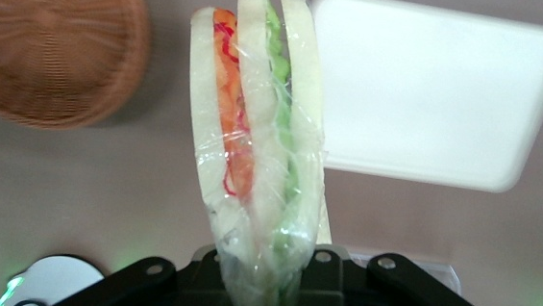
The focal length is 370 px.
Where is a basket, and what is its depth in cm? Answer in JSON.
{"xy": [61, 15], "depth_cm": 50.0}
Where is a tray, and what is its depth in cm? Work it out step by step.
Location: (436, 88)
Opposite edges: (413, 180), (443, 9)
Span in the image = sqrt((443 - 413)^2 + (180 - 9)^2) = 174 px
True span: about 27.1 cm
Depth = focal length * true span / span in the image = 370 * 27.1 / 174 = 57.6 cm
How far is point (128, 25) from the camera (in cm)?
50.5
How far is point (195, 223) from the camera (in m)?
0.631
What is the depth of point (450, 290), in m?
0.099
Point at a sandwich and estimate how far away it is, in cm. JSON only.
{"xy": [256, 150], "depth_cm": 12.1}
